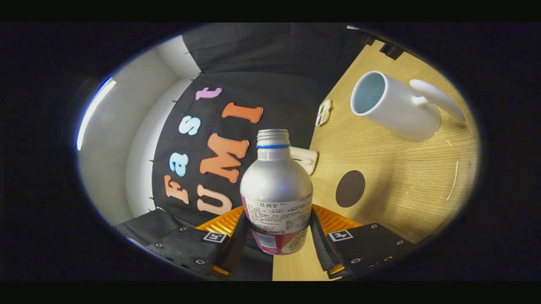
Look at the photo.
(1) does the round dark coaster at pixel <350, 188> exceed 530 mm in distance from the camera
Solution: No.
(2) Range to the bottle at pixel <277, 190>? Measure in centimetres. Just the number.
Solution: 9.6
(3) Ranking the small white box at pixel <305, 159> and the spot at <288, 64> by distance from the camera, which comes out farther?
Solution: spot at <288, 64>
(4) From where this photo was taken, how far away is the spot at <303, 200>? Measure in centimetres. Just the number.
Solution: 10.2
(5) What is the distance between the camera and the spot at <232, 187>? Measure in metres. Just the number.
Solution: 0.907
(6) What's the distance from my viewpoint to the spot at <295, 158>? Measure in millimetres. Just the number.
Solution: 586
